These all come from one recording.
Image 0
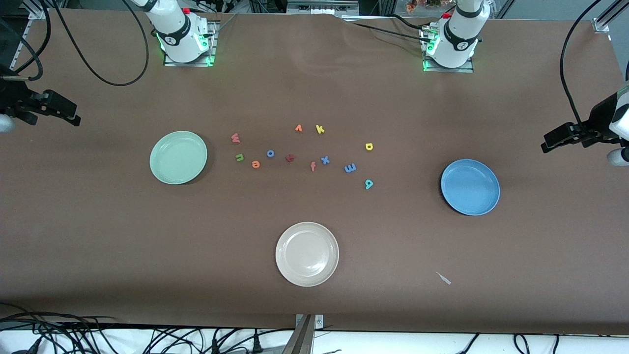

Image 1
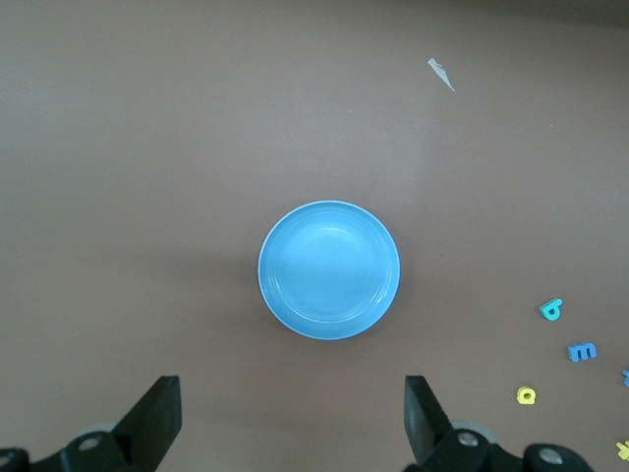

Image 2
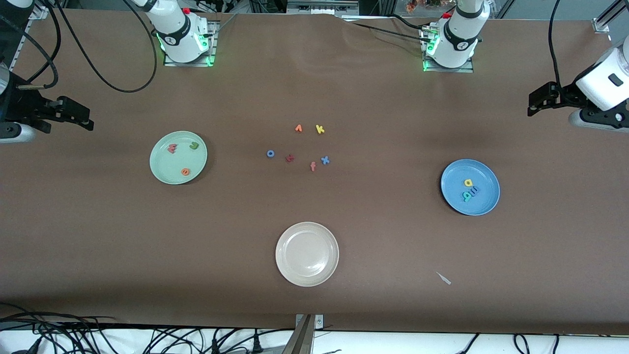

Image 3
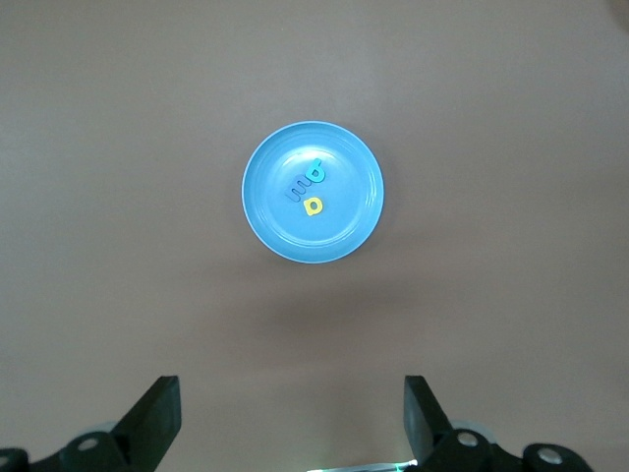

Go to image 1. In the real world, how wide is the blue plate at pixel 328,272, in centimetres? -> 19.8 cm
